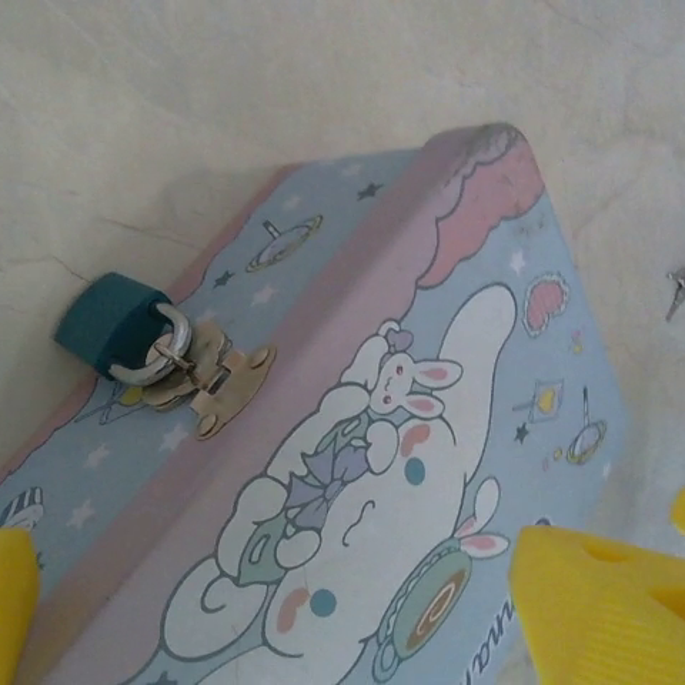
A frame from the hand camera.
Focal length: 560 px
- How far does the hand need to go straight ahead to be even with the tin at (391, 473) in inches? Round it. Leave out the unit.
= 1
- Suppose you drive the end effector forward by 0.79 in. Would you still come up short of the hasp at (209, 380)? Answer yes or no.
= yes
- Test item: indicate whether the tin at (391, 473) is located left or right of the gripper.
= right
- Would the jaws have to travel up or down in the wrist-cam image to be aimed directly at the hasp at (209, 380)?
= up
